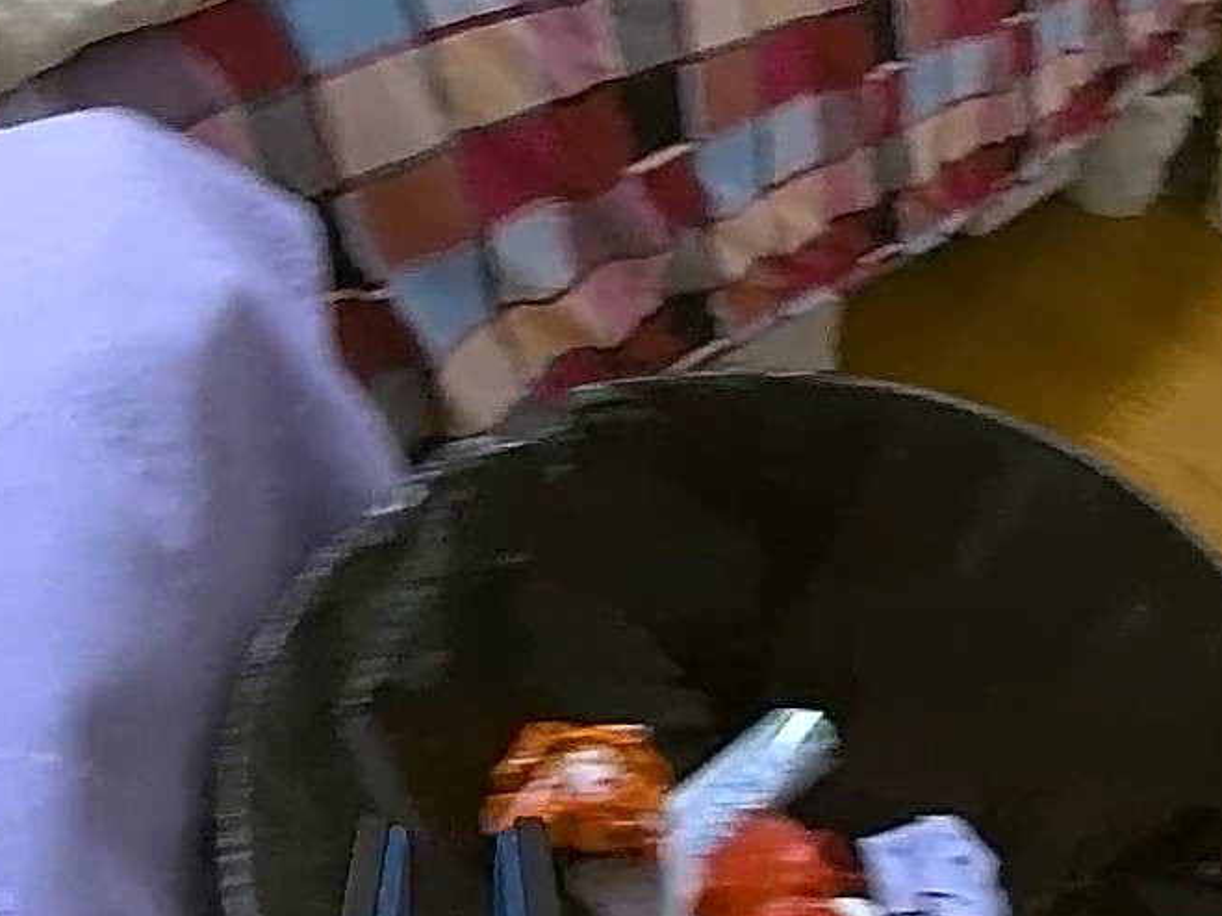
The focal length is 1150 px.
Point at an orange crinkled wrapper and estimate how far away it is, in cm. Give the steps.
Position in the image: (577, 788)
Endpoints: (490, 774), (667, 799)
Size in pixels = √((667 − 490)² + (799 − 774)²) = 179 px
Physical size ≈ 5.3 cm
Depth = focal length × physical size ÷ size in pixels = 1150 × 5.3 ÷ 179 = 34.1 cm
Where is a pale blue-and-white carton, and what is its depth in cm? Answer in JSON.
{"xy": [753, 770], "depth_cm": 34.1}
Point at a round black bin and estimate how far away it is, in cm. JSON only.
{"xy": [1152, 529], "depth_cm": 27.8}
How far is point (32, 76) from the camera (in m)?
0.426
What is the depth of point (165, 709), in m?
0.218
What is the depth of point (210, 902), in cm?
23.7
